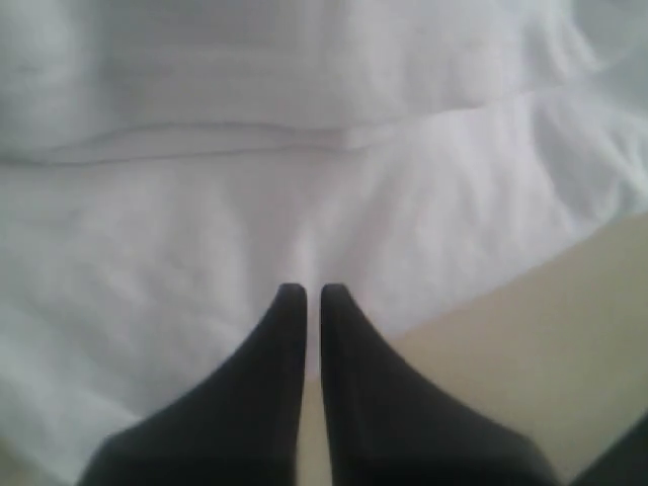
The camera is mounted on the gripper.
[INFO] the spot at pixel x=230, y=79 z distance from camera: 159 millimeters
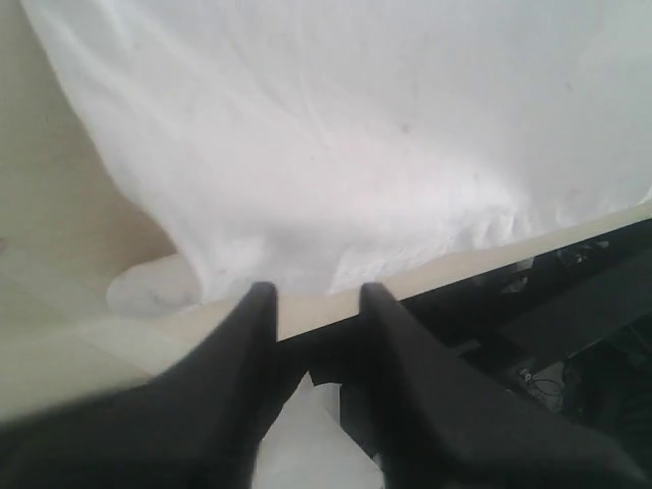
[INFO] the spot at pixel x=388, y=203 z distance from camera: 261 millimeters
